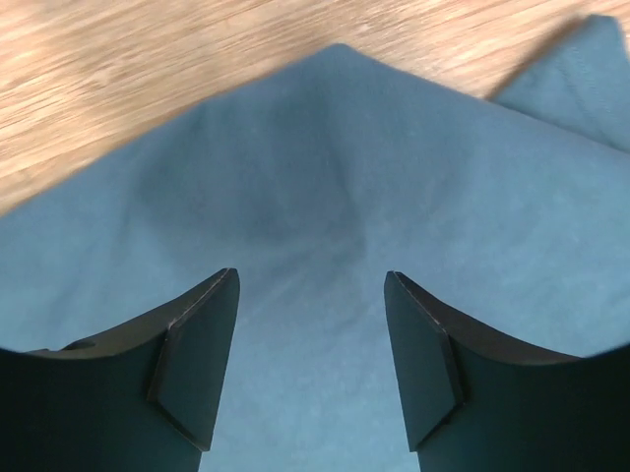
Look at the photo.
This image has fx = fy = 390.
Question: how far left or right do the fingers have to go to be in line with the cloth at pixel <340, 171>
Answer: 0.5 inches to the right to line up with the cloth at pixel <340, 171>.

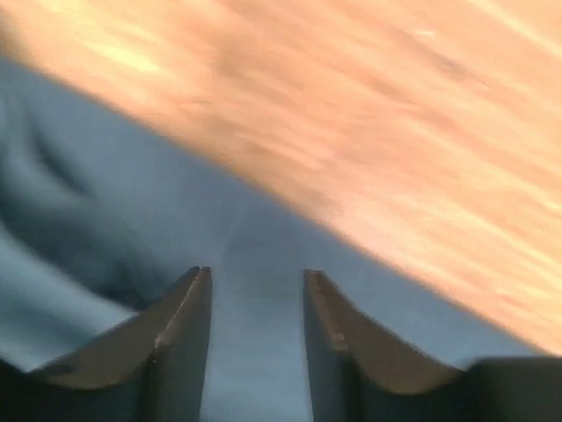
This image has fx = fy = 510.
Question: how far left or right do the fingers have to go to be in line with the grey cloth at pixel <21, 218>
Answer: 2.9 inches to the left to line up with the grey cloth at pixel <21, 218>.

